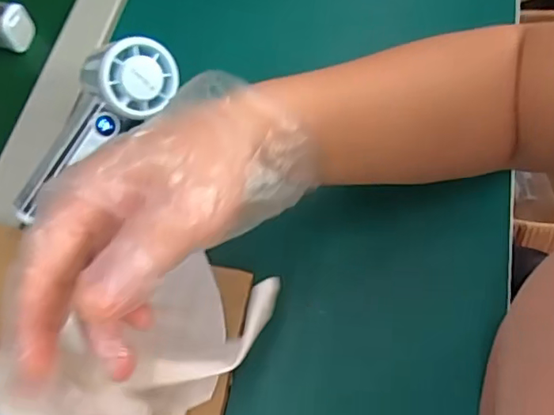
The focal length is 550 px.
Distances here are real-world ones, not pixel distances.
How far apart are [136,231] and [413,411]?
0.865ft

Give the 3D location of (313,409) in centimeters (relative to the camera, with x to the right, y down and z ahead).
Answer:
(2.5, 13.8, 39.0)

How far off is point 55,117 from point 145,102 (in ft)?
0.391

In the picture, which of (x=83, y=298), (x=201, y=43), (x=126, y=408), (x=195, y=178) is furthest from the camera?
(x=201, y=43)

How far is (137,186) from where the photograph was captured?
9.04 inches

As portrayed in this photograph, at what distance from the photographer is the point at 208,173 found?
23.2 cm

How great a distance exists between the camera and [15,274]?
221 millimetres

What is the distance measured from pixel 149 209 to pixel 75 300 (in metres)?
0.044

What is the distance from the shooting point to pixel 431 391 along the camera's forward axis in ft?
1.276

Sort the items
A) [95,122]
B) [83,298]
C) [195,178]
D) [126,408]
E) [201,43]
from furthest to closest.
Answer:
[201,43]
[95,122]
[126,408]
[195,178]
[83,298]

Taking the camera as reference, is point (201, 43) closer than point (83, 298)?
No

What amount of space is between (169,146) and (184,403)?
174 millimetres

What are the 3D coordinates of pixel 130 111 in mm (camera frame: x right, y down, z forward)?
(-104, -68, 384)

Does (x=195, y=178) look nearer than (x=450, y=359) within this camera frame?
Yes

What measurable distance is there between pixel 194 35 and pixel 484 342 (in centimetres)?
49.2

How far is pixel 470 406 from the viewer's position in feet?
1.266

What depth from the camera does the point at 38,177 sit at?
15.19 inches

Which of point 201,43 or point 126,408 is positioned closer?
point 126,408

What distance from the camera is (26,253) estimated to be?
0.220 m

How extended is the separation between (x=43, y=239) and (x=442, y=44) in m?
0.255

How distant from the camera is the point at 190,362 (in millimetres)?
296

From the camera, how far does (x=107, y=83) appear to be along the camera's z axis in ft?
1.229

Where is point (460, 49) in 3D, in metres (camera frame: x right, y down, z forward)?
(0.113, -0.099, 0.331)
